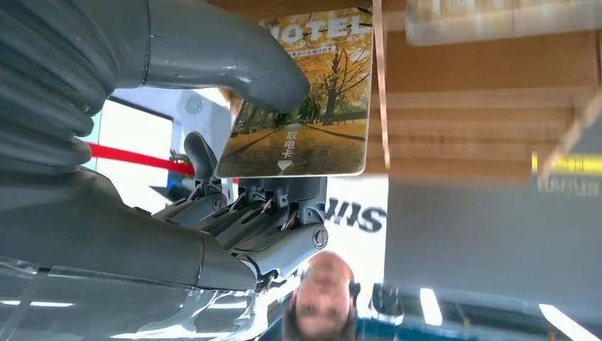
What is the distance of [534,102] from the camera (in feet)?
0.584
